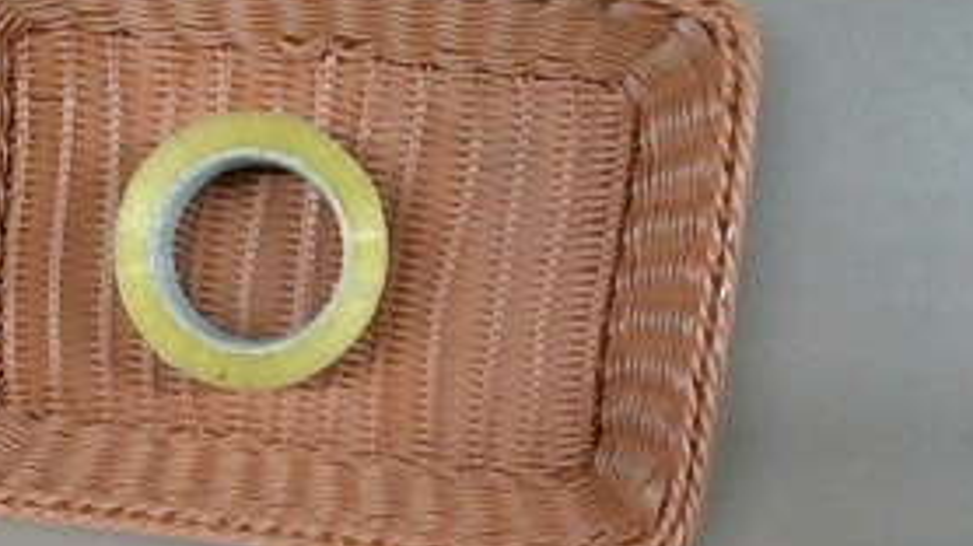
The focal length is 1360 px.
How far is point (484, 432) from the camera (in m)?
0.609
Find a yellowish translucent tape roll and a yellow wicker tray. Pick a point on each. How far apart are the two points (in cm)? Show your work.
Yellowish translucent tape roll: pixel (222, 145), depth ≈ 54.7 cm
Yellow wicker tray: pixel (547, 117), depth ≈ 58.8 cm
Gap in the image plane ≈ 14.1 cm
Depth gap = 58.8 − 54.7 = 4.1 cm
Distance = √(gap in the image plane² + depth gap²) = √(14.1² + 4.1²) = 14.7 cm
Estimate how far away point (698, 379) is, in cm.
54.4
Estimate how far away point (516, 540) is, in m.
0.569
